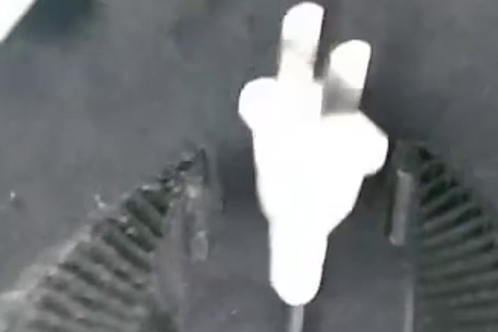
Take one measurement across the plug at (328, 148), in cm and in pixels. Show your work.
Physical size ~ 2.2 cm
Edges: (255, 163), (385, 138)
Apparent size = sqrt((385 - 255)**2 + (163 - 138)**2) = 132 px
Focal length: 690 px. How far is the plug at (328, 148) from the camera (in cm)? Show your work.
Depth = focal length * physical size / apparent size = 690 * 2.2 / 132 = 11.5 cm
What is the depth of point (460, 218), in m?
0.104
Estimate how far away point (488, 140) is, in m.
0.120
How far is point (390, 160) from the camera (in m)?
0.119
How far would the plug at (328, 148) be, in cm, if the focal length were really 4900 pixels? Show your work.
Depth = focal length * physical size / apparent size = 4900 * 2.2 / 132 = 81.7 cm
